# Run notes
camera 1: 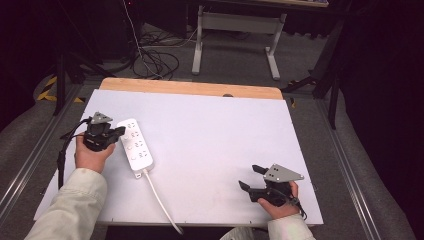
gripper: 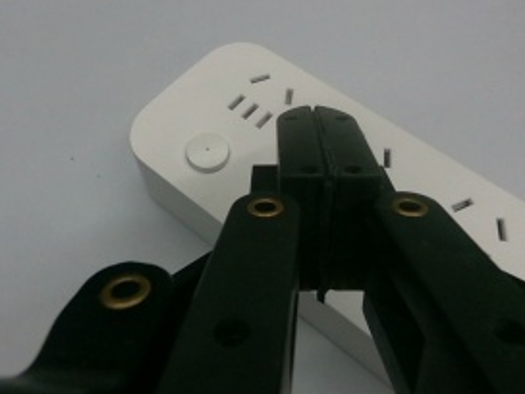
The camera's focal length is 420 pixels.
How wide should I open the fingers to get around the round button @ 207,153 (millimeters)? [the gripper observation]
14 millimetres

